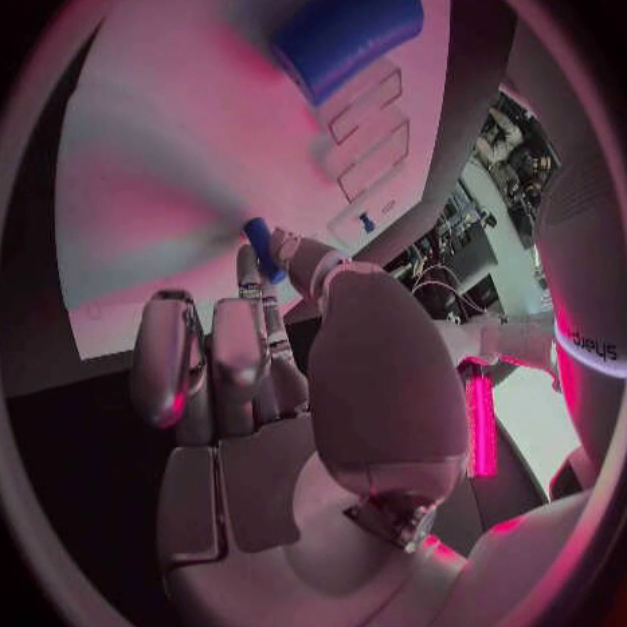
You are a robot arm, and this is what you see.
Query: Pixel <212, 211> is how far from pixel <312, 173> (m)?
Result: 0.08 meters
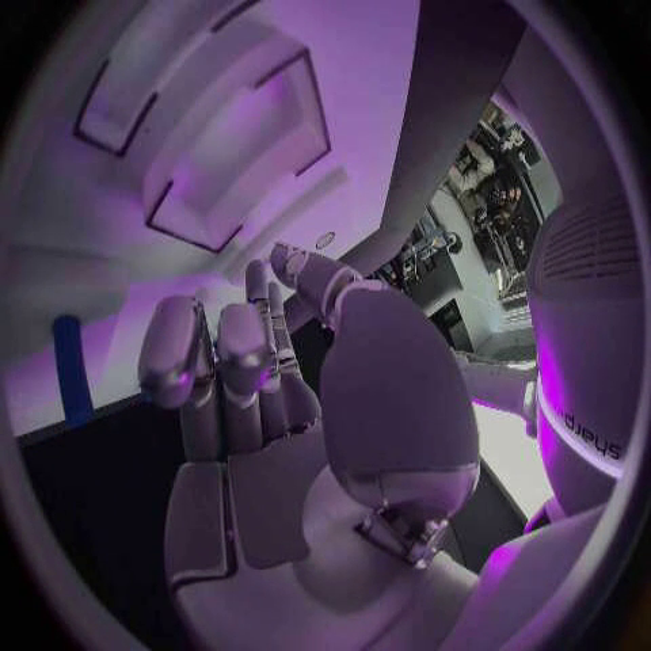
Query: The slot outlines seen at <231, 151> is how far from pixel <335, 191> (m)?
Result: 0.09 meters
